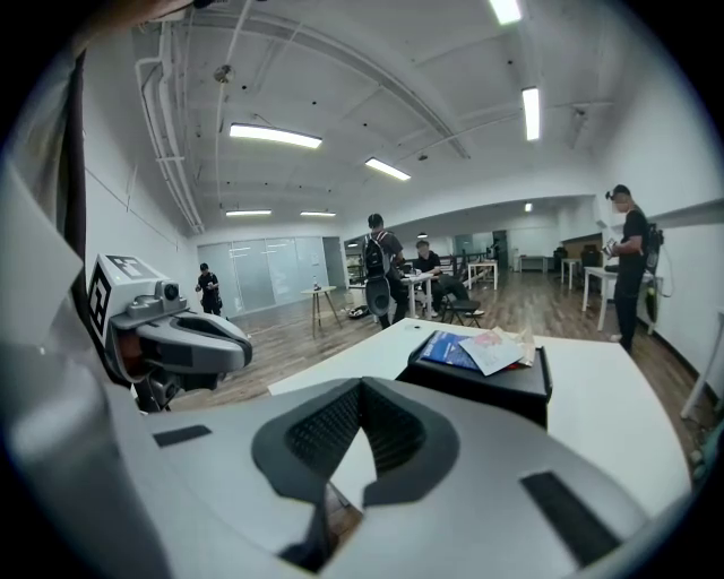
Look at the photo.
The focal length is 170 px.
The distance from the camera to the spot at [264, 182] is 378.1cm.
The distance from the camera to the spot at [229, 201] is 390.1cm.
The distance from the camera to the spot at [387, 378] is 37.2cm.
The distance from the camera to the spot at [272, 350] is 222.1cm.
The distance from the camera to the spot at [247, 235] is 459.3cm.
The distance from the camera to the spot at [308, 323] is 328.1cm.
